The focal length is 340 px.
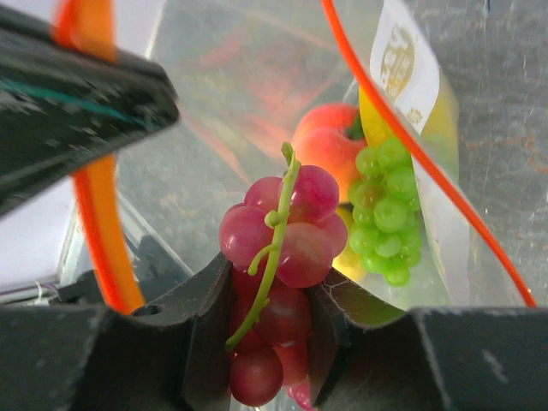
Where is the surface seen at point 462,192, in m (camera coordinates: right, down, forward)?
(0.146, -0.011, 0.257)

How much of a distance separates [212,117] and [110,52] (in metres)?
0.34

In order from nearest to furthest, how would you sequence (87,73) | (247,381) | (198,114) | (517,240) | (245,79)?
(87,73) → (247,381) → (517,240) → (245,79) → (198,114)

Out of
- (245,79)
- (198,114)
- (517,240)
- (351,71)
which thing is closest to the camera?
(517,240)

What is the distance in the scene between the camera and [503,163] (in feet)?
0.80

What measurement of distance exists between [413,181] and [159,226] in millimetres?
378

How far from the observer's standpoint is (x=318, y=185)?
10.6 cm

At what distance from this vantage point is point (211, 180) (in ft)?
1.37

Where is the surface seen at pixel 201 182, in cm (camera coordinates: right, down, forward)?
(-9.2, -3.0, 42.8)

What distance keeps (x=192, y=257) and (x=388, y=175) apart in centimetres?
30.8

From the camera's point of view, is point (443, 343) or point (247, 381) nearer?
point (443, 343)

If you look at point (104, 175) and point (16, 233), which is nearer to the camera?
point (104, 175)

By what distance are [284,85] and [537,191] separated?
24.0 cm

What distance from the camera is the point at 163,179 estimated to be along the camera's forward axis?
472 mm

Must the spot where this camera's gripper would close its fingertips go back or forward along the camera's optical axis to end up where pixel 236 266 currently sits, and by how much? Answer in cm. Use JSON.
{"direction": "back", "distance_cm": 4.3}

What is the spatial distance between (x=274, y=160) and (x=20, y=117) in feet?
0.96

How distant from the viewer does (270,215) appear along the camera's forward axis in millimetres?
100

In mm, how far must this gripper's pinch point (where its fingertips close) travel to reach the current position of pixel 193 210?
307

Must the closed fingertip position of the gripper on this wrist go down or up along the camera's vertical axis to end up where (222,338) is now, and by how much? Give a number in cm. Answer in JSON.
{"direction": "down", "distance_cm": 1.8}

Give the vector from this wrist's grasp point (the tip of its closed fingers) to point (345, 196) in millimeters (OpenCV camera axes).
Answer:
(53, -24, 89)

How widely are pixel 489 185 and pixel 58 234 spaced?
0.69 m

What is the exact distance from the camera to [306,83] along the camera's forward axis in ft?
1.10

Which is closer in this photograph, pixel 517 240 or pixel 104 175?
pixel 104 175

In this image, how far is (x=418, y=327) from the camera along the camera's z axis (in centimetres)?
3.4

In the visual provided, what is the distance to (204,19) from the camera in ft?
1.36

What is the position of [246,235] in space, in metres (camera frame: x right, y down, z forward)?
(-0.008, 0.009, 0.098)

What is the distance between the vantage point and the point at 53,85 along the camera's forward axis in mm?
73
